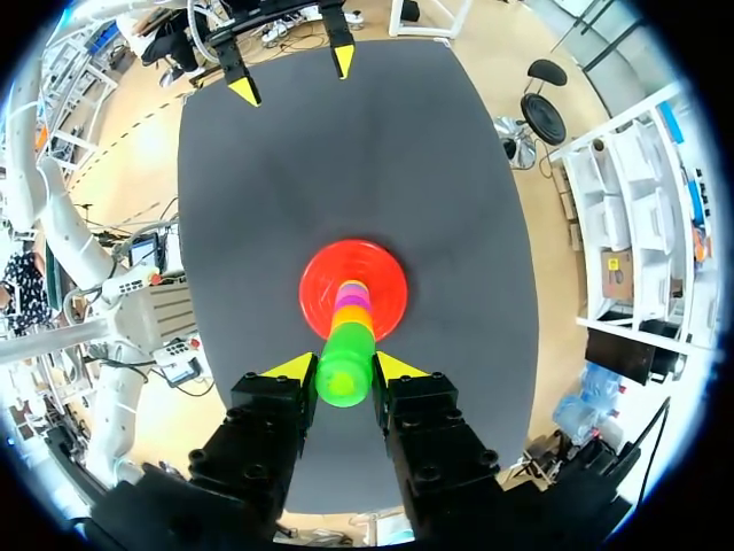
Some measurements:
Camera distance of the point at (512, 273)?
About 0.389 m
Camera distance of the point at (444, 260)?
About 0.391 m
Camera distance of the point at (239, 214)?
About 0.392 m
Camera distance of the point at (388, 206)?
About 0.390 m
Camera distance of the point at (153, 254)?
About 0.742 m
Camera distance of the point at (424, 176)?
About 0.389 m
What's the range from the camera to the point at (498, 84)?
About 1.119 m
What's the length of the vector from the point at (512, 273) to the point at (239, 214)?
About 0.515 m
